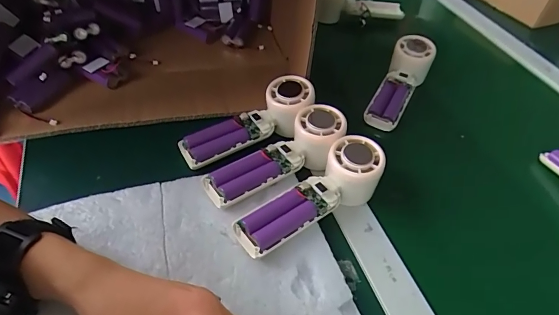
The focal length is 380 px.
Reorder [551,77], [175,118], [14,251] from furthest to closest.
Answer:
[551,77], [175,118], [14,251]

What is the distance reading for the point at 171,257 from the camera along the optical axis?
1.107ft

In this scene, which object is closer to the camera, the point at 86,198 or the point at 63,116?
the point at 86,198

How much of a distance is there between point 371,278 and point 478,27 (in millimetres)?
614

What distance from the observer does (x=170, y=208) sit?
0.372 m

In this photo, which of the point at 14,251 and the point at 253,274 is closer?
the point at 14,251

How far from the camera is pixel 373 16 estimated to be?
675 millimetres

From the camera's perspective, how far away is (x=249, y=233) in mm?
340

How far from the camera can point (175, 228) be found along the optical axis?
0.358m

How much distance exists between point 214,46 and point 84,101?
0.677ft

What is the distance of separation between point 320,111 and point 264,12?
0.883 ft

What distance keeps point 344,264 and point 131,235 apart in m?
0.198

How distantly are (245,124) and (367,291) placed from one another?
0.724 ft

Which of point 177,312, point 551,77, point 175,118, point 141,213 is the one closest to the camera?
point 177,312

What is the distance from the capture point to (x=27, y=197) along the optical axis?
0.394m

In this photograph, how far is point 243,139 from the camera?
1.408 ft

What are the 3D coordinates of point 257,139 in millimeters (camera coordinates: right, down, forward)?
(-25, -20, 431)

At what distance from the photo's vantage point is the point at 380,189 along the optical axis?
0.546 meters

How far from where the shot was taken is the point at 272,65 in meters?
0.556

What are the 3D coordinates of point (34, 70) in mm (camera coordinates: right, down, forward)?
(-295, -104, 456)

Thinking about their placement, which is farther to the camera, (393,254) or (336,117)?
(336,117)

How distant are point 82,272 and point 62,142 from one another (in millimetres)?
233

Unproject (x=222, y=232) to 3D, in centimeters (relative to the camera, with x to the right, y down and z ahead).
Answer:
(-5.3, 7.0, 35.8)
